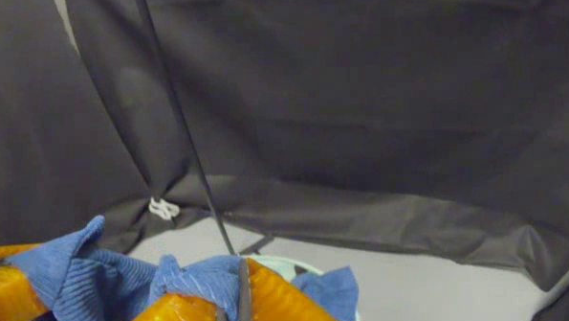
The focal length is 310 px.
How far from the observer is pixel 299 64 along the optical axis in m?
0.63

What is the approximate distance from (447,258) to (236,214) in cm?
79.9

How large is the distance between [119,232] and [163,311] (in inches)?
46.46

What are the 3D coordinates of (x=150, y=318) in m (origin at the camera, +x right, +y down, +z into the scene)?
(-0.044, 0.064, 0.085)

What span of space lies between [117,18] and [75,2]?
0.612ft

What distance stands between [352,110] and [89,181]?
90.3 centimetres

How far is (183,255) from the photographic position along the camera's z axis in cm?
105.6

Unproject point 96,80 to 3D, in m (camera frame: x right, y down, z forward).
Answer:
(-0.605, -0.296, 0.815)

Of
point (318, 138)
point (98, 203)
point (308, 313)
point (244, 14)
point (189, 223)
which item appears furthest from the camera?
point (189, 223)

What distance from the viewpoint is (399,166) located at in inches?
30.33

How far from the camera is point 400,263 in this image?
0.97 meters

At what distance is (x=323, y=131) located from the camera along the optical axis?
29.57 inches

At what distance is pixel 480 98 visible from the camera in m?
0.56

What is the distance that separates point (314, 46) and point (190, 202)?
80.7 centimetres

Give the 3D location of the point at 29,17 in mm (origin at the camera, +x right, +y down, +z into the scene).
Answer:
(-675, -441, 512)

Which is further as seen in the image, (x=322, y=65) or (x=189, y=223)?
(x=189, y=223)

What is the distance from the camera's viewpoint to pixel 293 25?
1.865ft

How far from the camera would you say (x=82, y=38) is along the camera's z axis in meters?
0.72

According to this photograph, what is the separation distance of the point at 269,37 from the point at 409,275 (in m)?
0.94

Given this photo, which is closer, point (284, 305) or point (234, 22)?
point (284, 305)

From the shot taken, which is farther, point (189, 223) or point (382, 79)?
point (189, 223)

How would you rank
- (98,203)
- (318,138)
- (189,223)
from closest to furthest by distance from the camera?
(318,138) → (98,203) → (189,223)

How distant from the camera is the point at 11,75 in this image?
22.04 inches
